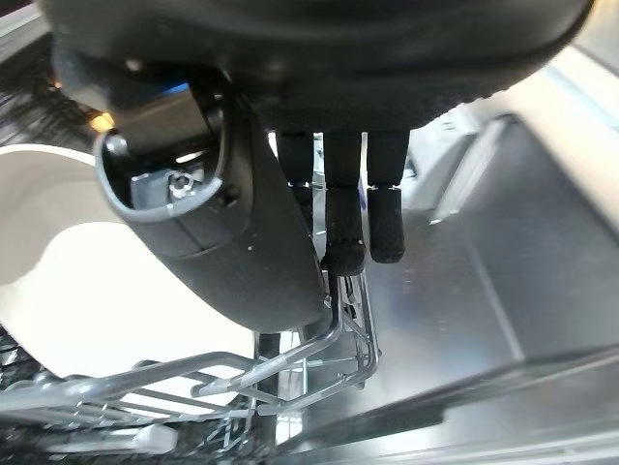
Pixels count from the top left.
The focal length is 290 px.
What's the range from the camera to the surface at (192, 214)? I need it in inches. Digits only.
1.9
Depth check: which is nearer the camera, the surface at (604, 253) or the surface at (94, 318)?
surface at (604, 253)
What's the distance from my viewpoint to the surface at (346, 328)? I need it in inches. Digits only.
5.8
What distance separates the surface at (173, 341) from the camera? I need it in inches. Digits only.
8.8
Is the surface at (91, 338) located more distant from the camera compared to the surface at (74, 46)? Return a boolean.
True
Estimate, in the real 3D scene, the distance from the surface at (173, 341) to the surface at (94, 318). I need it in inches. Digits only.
2.7
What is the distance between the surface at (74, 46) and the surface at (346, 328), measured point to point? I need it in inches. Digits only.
5.5
